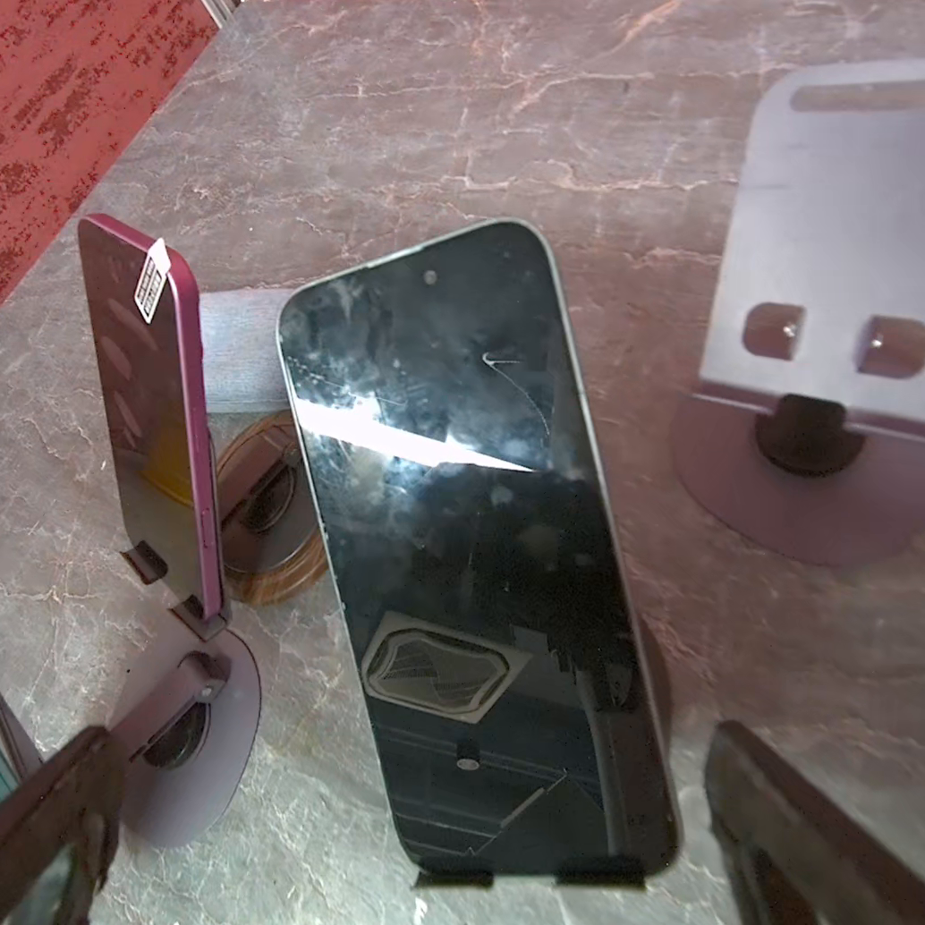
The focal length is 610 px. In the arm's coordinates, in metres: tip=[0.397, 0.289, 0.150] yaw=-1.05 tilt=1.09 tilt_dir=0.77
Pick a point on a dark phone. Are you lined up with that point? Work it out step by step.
Dark phone: at (426, 347)
Spot straight below the gripper: (513, 787)
Gap right in the image ≈ 0.004 m
Gap up in the image ≈ 0.082 m
Image right, in the arm's axes = (cos(yaw), sin(yaw)) = (cos(-1.05), sin(-1.05)) = (0.498, -0.867)
Image up, in the arm's axes = (-sin(yaw), cos(yaw)) = (0.867, 0.498)
Move = gap right × image right + gap up × image up = 0.004 × (0.498, -0.867) + 0.082 × (0.867, 0.498) = (0.073, 0.037) m
New position = tip + move = (0.397, 0.289) + (0.073, 0.037) = (0.470, 0.326) m
Distance to move = √(0.073² + 0.037²) = 0.082 m
Lined up (within 0.02 m)? 0.082 ≥ 0.02, so no
